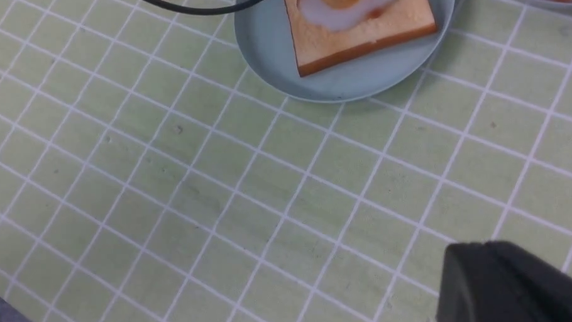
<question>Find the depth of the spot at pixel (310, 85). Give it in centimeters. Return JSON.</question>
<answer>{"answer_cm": 48.8}</answer>
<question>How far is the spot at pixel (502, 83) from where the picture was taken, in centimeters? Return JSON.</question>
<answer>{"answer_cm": 45.1}</answer>
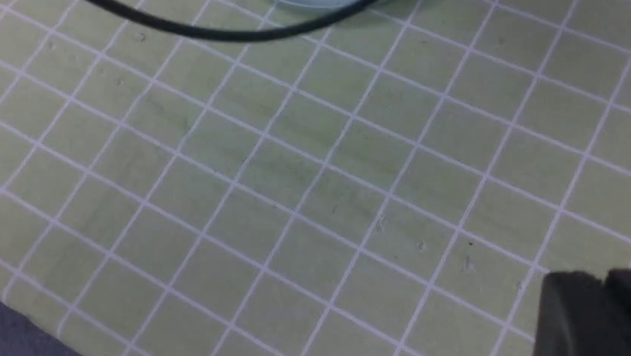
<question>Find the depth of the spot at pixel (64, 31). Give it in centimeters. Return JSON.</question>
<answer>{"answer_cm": 52.4}</answer>
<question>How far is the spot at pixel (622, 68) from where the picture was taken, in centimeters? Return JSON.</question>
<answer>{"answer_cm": 44.0}</answer>
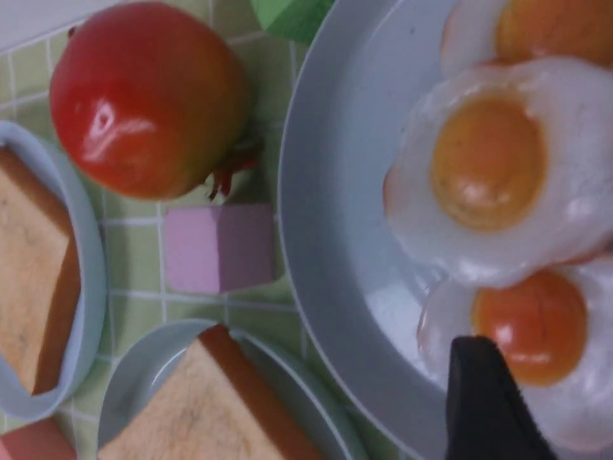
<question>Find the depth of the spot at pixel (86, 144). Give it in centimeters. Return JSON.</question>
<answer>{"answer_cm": 22.4}</answer>
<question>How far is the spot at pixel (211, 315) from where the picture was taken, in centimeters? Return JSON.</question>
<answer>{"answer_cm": 29.8}</answer>
